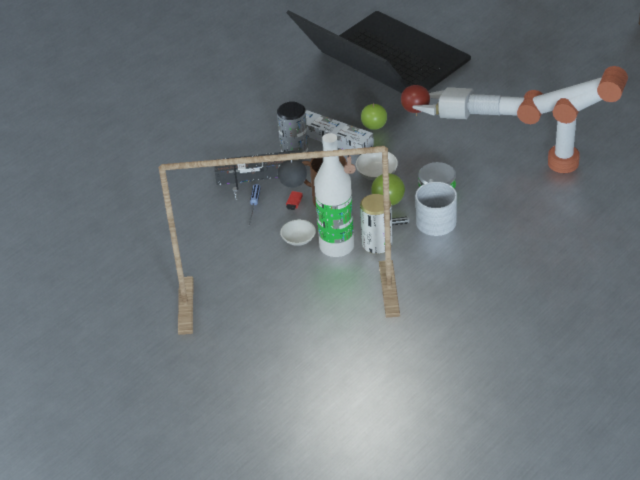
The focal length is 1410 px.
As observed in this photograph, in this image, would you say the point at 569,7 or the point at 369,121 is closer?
the point at 369,121

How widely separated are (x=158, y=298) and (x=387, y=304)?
48.7 cm

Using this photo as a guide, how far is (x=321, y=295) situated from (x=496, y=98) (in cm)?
63.1

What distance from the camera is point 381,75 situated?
3409 millimetres

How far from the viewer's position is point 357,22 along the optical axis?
3678 millimetres

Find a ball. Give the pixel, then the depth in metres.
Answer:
[292, 173], 2.699 metres

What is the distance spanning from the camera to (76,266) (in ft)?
10.070

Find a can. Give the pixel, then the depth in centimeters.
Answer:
(437, 174), 317.0 centimeters

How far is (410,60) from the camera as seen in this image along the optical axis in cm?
352.3

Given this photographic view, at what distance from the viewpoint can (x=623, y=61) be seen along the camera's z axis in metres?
3.492

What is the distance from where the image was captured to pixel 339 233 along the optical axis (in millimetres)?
2998

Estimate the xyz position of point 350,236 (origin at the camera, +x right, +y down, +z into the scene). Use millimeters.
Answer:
(66, -8, 3026)

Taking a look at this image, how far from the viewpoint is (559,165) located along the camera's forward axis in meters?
3.184

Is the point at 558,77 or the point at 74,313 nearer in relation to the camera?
the point at 74,313

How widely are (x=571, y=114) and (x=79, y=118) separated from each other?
1197mm

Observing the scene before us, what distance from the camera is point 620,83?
2994 millimetres

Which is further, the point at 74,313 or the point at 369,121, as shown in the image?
the point at 369,121

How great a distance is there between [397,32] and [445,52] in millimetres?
151

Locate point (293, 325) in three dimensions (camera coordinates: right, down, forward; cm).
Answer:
(-5.5, 17.6, 290.5)
